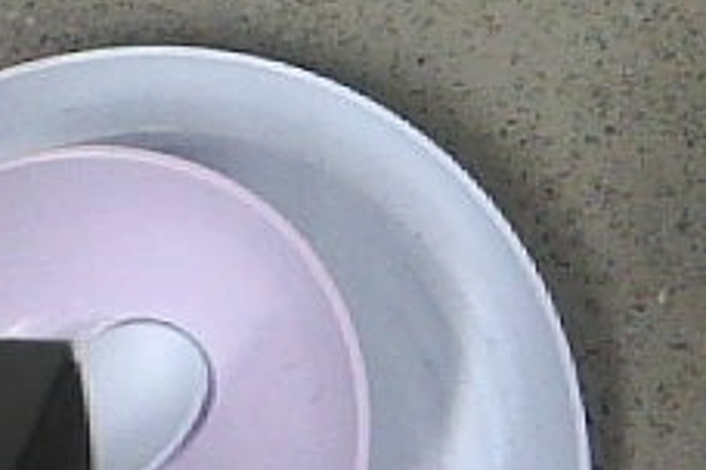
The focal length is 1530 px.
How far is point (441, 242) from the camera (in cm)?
38.7
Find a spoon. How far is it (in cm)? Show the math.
Location: (147, 375)
Opposite edges: (136, 320), (158, 467)
Apparent span = sqrt((158 - 136)**2 + (467 - 320)**2) = 149 px
True span ~ 3.6 cm
Distance from the camera = focal length * true span / apparent span = 1530 * 3.6 / 149 = 37.0 cm
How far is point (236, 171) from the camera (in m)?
0.41
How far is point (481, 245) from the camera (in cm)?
38.1
